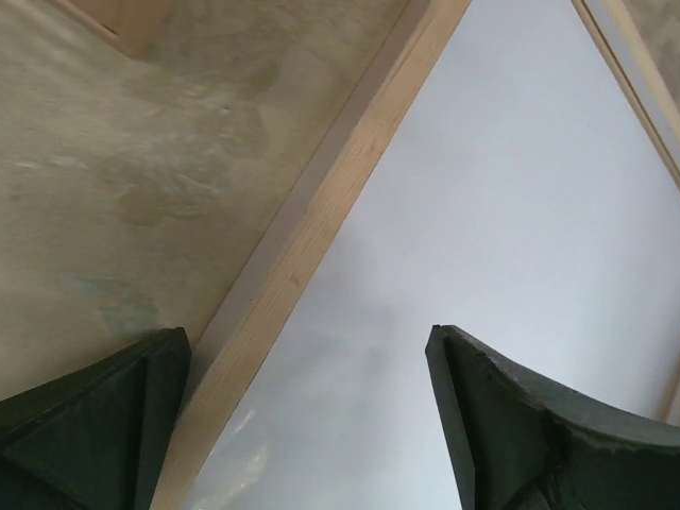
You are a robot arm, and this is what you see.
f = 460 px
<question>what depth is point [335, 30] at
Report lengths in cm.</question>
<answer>around 17.5 cm</answer>
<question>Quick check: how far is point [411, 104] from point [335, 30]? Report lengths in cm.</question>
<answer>around 4.1 cm</answer>
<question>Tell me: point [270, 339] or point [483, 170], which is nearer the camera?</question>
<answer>point [270, 339]</answer>
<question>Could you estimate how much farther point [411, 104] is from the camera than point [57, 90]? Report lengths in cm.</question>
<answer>around 5.3 cm</answer>
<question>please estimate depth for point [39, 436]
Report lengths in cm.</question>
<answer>around 7.3 cm</answer>
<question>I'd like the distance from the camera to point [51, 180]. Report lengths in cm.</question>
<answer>around 13.0 cm</answer>
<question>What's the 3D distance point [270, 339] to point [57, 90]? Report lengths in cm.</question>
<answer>around 9.7 cm</answer>
